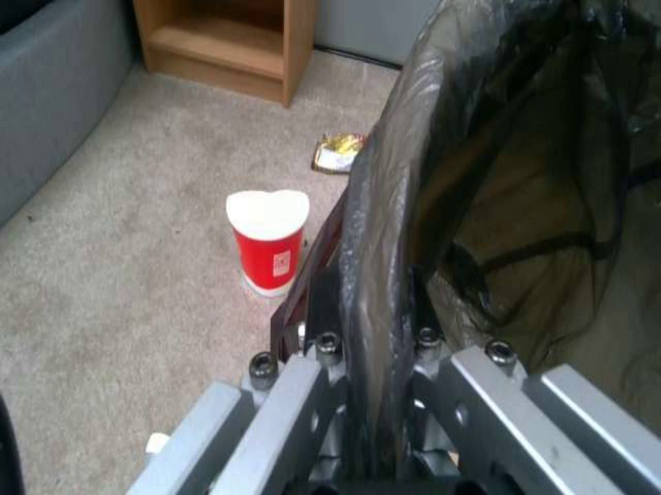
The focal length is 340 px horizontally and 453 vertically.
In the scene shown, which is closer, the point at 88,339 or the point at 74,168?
the point at 88,339

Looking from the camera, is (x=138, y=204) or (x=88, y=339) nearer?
(x=88, y=339)

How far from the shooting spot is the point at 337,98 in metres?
0.949

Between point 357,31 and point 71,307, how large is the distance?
926 millimetres

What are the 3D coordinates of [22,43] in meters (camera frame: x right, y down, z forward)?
(-0.497, -0.253, 0.544)

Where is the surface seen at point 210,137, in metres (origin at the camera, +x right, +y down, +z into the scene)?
(-0.275, -0.196, 0.776)

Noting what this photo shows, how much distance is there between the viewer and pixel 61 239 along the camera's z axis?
56.4cm

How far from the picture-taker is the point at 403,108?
0.117 metres

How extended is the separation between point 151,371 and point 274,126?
51.8 cm

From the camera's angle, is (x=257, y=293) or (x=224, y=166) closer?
(x=257, y=293)

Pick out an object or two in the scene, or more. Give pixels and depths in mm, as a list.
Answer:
- dark liner [386,227]: 108 mm

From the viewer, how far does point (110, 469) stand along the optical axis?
0.407 m

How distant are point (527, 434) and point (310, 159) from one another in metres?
0.749

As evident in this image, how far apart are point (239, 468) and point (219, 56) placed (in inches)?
37.10

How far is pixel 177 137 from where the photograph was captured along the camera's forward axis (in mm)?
757

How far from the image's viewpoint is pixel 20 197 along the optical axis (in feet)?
1.917

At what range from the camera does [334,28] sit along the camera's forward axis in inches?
41.58

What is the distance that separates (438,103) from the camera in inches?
4.51
